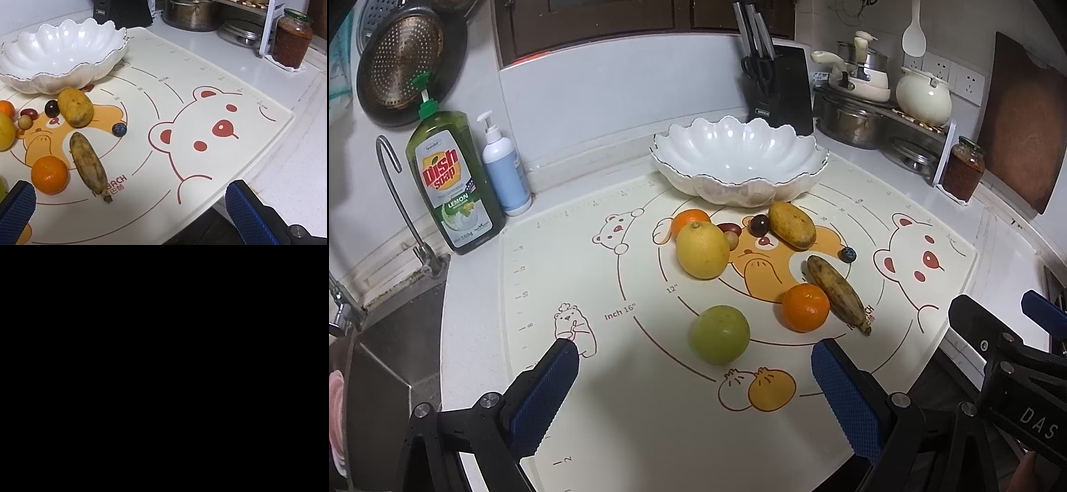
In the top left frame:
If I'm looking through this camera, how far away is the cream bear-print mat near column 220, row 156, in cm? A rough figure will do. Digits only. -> 29
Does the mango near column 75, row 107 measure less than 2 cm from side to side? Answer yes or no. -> No.
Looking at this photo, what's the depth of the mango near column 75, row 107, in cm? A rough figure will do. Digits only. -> 33
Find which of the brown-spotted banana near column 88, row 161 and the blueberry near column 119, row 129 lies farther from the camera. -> blueberry
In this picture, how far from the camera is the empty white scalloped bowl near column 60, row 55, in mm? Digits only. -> 520
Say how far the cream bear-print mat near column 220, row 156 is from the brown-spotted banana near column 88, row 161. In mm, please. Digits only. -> 173
